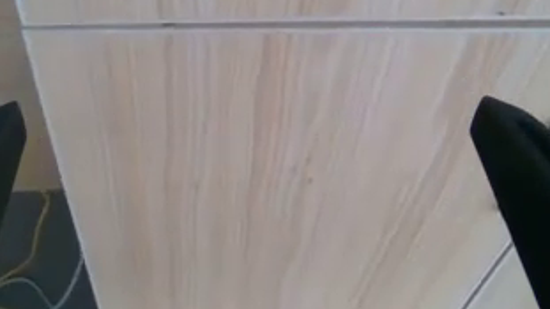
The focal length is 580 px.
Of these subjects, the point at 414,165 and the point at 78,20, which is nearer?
the point at 78,20

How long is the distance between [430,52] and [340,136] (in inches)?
3.90

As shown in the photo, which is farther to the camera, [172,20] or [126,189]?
[126,189]

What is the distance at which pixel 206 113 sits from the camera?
0.427 metres

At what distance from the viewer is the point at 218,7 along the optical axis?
1.162 feet

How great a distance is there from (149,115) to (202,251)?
215 millimetres

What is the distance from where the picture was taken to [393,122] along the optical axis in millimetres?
467

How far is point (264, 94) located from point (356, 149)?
0.351 feet

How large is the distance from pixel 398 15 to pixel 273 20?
81 mm

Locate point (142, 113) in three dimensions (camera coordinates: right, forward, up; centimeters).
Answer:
(-9.7, 41.8, 2.9)

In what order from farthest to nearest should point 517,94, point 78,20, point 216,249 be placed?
1. point 216,249
2. point 517,94
3. point 78,20

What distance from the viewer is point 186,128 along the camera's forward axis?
0.437 m

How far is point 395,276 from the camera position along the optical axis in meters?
0.686

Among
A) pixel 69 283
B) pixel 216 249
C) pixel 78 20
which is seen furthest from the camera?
pixel 69 283

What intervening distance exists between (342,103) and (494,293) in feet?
1.433

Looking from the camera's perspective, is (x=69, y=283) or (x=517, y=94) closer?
(x=517, y=94)

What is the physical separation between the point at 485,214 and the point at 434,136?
0.155m

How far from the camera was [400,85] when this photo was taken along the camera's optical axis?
1.422 feet

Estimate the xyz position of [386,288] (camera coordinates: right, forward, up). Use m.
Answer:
(0.130, 0.710, -0.161)

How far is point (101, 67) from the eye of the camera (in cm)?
37.9

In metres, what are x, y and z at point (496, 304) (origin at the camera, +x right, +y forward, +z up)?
(0.281, 0.781, -0.194)

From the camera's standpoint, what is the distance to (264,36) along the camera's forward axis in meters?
0.377

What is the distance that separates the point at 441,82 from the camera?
1.439 ft
